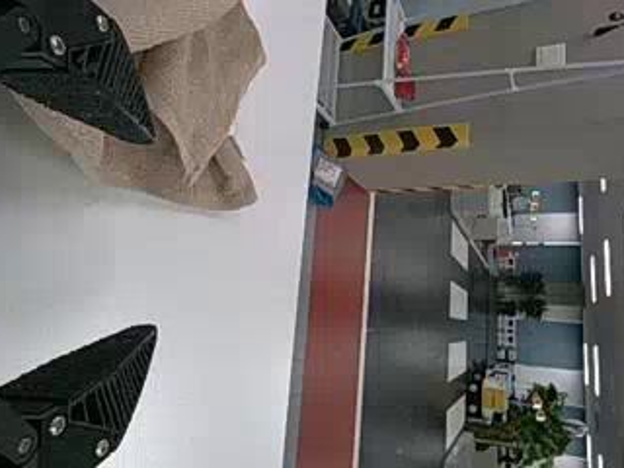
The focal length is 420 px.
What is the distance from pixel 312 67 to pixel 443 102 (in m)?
1.672

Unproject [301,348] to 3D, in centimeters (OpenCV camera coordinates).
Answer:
(-5.5, 58.8, 218.7)

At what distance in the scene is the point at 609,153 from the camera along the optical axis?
2.075 meters

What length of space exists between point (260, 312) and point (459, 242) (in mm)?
7322

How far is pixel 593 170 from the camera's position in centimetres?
231.0

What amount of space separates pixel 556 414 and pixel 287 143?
32.859ft

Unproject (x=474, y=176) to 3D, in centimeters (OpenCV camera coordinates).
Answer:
(98.5, -34.9, 254.5)

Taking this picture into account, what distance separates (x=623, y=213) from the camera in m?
7.862

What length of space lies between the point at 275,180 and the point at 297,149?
0.066 meters

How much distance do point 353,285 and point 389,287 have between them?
84.9 cm

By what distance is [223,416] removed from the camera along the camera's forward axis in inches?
15.91

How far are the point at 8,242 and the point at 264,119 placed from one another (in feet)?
0.948

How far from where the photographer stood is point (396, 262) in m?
3.831

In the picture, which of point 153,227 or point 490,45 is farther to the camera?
point 490,45

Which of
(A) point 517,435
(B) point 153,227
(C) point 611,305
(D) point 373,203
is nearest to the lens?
(B) point 153,227

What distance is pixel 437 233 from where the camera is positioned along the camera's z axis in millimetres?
5596

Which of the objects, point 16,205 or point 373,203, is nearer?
point 16,205

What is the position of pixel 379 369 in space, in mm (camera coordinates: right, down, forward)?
(532, 1071, 3342)

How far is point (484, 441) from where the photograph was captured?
300.23 inches

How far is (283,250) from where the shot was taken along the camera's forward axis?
0.503 m

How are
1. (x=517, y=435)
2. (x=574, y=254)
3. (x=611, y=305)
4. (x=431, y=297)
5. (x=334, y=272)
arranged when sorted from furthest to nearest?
(x=574, y=254) > (x=611, y=305) > (x=517, y=435) > (x=431, y=297) > (x=334, y=272)

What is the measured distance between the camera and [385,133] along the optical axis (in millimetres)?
2256

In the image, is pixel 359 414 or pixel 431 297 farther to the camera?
pixel 431 297
